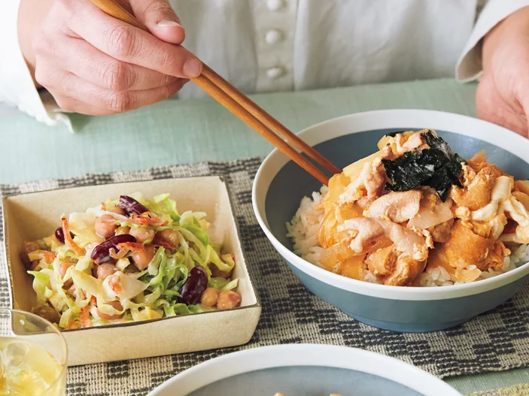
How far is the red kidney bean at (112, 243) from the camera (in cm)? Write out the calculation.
Edges: (92, 260), (132, 235)
Physical span ≈ 2.1 cm
Apparent span = √((132 - 92)² + (260 - 235)²) = 47 px
Focal length ≈ 1360 px
Distance from the camera = focal length × physical span / apparent span = 1360 × 2.1 / 47 = 60.8 cm
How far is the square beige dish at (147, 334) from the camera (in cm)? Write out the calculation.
Edges: (9, 283), (245, 257)
Physical span ≈ 10.8 cm
Apparent span = √((245 - 9)² + (283 - 257)²) = 237 px
Distance from the camera = focal length × physical span / apparent span = 1360 × 10.8 / 237 = 62.0 cm
